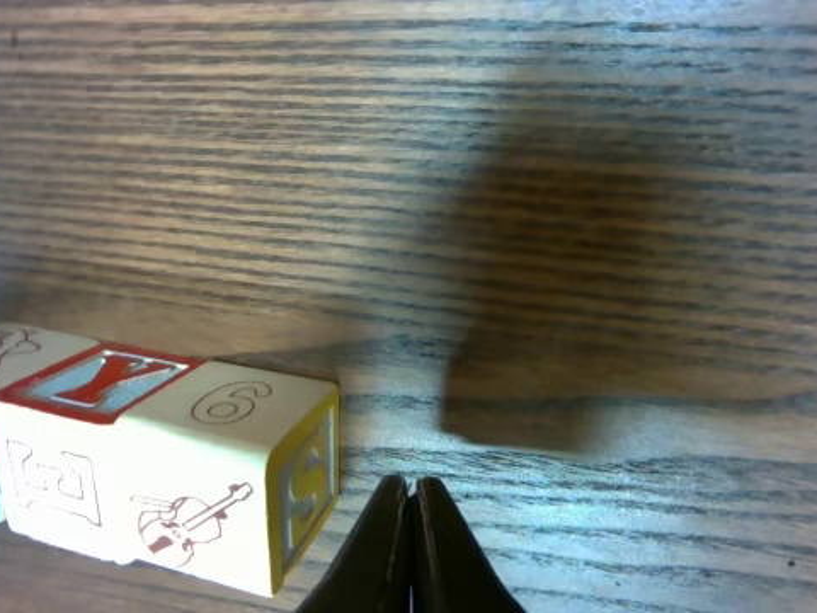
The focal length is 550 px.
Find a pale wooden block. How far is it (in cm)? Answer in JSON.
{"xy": [230, 475], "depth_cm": 9.3}
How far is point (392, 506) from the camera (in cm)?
7.9
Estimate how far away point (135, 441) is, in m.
0.097
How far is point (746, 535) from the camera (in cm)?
10.1
